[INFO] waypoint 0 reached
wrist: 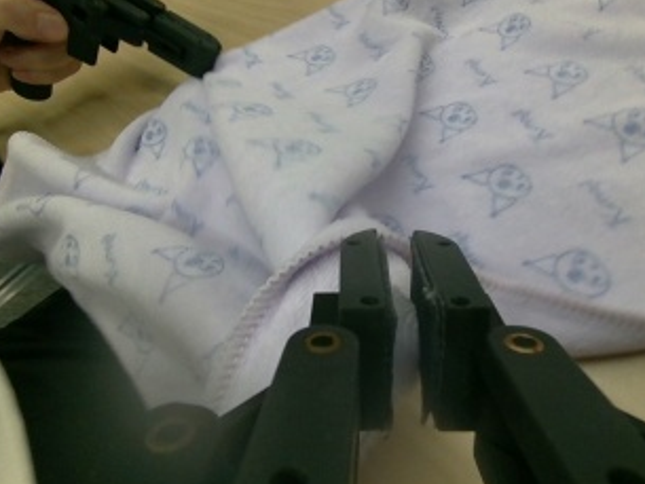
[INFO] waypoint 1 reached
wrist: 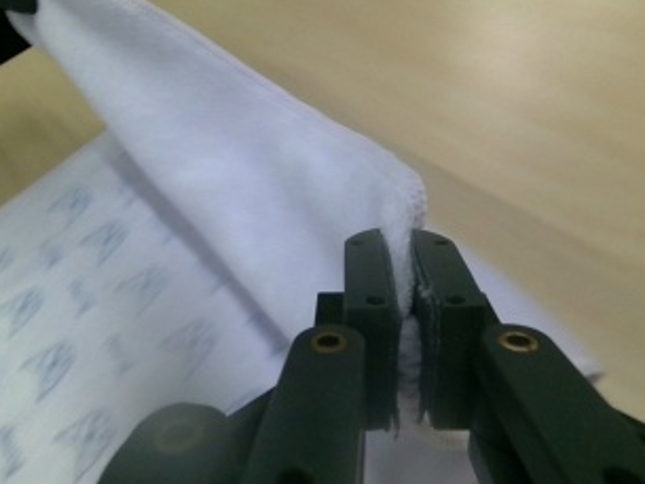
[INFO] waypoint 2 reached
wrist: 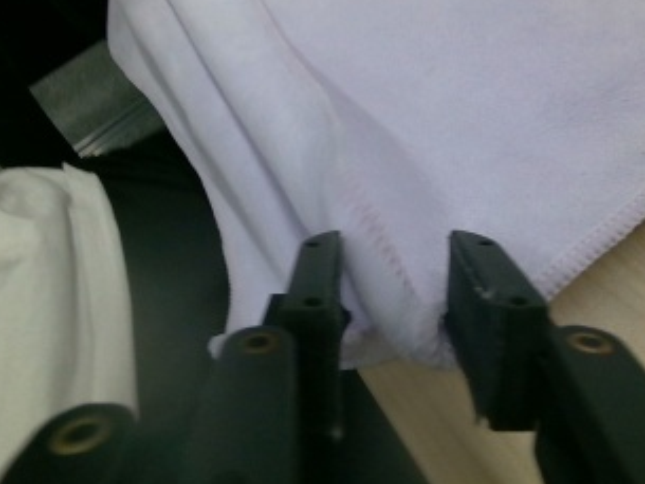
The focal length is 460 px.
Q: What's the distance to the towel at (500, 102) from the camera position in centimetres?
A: 16.5
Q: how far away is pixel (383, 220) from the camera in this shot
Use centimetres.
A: 12.1
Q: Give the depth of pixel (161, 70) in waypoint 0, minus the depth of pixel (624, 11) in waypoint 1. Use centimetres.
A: 8.6
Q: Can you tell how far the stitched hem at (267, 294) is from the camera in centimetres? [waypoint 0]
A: 12.6
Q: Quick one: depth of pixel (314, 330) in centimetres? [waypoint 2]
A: 7.7
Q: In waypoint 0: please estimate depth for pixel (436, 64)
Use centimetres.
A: 24.4
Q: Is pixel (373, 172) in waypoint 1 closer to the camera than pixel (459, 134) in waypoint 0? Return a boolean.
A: True
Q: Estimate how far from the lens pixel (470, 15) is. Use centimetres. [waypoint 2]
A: 19.1
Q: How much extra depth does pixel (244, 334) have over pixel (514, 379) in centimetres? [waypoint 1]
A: 16.4
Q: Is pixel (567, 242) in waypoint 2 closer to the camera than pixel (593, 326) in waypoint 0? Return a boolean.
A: True
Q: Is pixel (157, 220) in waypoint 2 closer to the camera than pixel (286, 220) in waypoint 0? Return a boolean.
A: False
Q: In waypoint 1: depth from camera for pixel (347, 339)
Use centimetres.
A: 7.1
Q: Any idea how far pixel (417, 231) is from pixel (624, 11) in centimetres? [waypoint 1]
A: 28.1
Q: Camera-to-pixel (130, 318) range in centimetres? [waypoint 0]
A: 17.9
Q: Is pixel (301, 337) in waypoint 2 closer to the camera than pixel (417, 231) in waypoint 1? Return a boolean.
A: True
